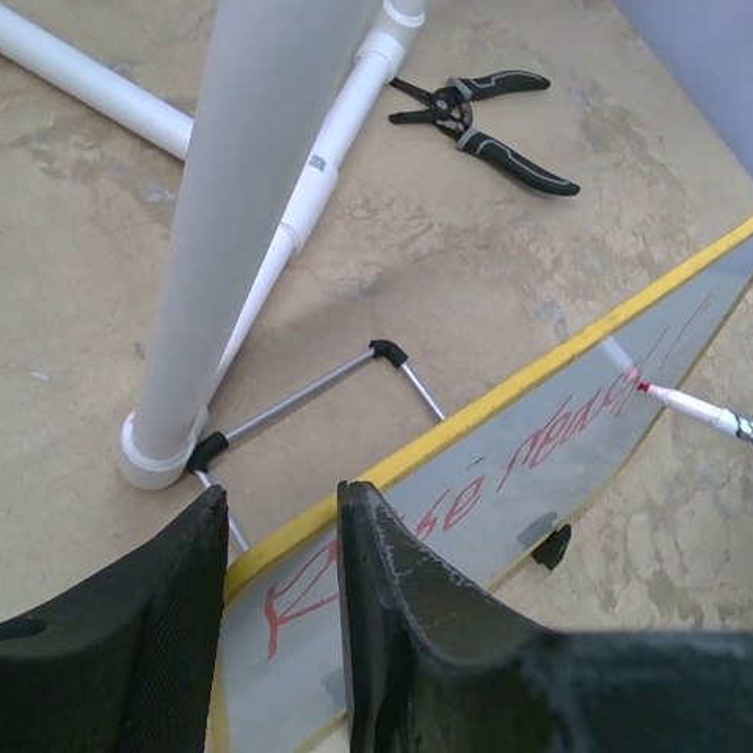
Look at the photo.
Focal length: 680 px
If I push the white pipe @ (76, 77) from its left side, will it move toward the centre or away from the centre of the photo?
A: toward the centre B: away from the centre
A: toward the centre
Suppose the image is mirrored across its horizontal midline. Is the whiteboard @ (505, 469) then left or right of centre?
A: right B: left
A: right
